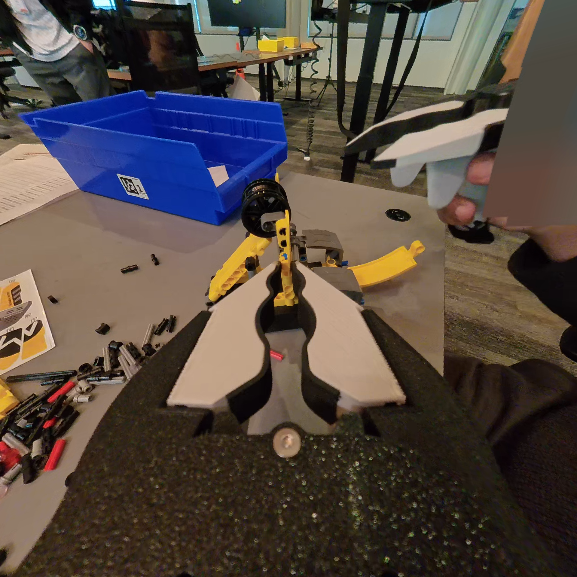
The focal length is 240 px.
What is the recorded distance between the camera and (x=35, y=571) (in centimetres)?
3.9

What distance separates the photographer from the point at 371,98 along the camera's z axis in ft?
13.924

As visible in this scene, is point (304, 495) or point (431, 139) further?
point (431, 139)

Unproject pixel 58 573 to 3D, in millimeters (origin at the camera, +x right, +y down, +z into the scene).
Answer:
(-35, 43, 37)

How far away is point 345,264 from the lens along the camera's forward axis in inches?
8.69

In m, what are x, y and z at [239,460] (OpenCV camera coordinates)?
(-0.010, 0.035, 0.049)

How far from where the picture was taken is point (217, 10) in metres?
4.569

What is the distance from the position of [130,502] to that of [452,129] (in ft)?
0.731

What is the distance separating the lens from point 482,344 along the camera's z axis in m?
1.041

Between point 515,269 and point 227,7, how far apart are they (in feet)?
22.435

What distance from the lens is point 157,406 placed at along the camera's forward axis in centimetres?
6.2

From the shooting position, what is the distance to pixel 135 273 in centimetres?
26.3

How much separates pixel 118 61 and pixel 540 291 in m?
2.612

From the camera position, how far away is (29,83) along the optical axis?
135.63 inches

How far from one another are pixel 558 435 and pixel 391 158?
0.266m

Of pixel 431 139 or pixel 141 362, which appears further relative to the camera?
pixel 141 362

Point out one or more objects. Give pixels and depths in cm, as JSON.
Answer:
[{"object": "blue bin", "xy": [156, 150], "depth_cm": 26.4}, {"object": "black wheel", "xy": [264, 207], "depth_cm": 14.5}, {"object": "sticker sheet", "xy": [19, 318], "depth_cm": 22.0}, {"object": "grey table", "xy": [156, 243], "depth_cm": 29.9}]

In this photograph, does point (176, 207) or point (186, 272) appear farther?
point (176, 207)
